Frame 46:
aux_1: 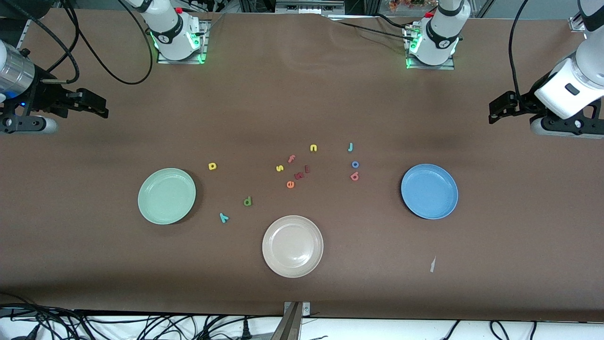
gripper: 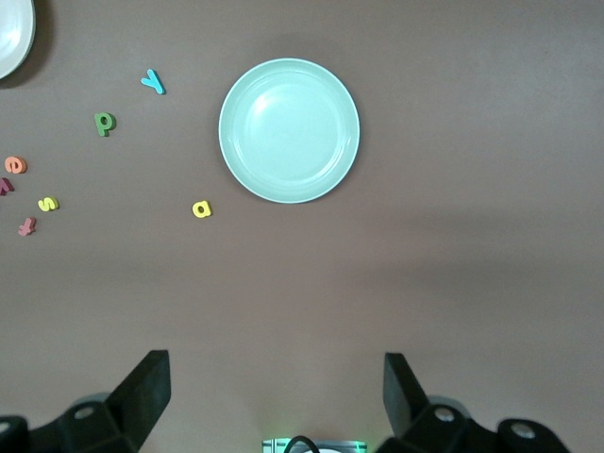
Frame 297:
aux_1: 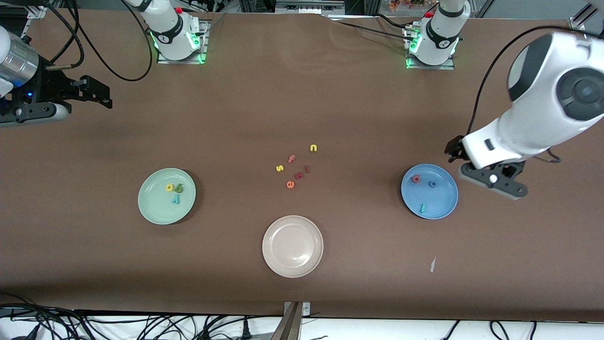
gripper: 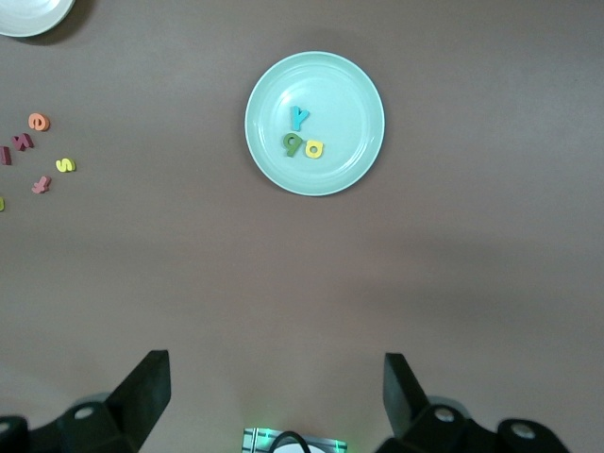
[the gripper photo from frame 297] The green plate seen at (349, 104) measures 19.8cm across.
